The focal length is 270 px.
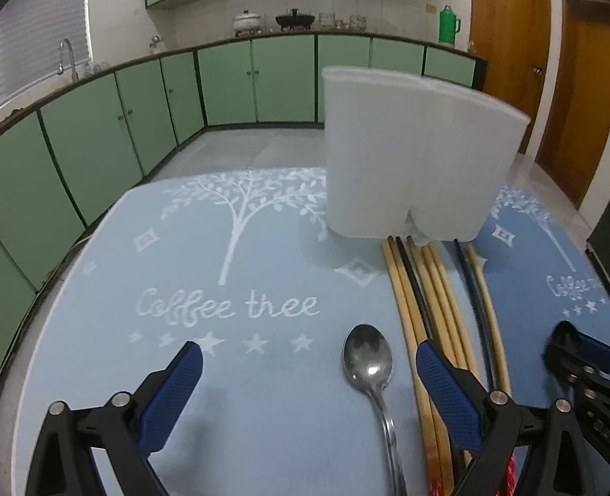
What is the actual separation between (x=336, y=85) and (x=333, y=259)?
119mm

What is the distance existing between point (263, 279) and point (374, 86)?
0.140m

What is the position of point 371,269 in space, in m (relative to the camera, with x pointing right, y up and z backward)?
(0.047, -0.015, -0.184)

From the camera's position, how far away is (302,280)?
17.9 cm

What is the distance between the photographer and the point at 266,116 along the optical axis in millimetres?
1881

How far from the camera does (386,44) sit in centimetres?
132.1

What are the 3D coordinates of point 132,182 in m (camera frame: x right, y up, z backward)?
(-1.001, 0.398, -1.278)

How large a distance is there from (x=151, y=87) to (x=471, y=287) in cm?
184.0

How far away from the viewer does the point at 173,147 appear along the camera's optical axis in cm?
162.1

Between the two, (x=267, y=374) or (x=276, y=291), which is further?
(x=276, y=291)

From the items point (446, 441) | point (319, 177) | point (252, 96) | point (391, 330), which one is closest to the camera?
point (446, 441)

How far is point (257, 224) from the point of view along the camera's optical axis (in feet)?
0.731

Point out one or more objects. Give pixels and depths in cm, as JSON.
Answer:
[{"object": "light blue fabric table mat", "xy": [266, 405], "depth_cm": 11.8}]

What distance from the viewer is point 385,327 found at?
0.151 m

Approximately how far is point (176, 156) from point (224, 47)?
91.1 cm

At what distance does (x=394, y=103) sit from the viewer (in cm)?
12.7

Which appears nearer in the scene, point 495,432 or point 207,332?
point 495,432

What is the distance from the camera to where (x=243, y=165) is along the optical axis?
1.457m
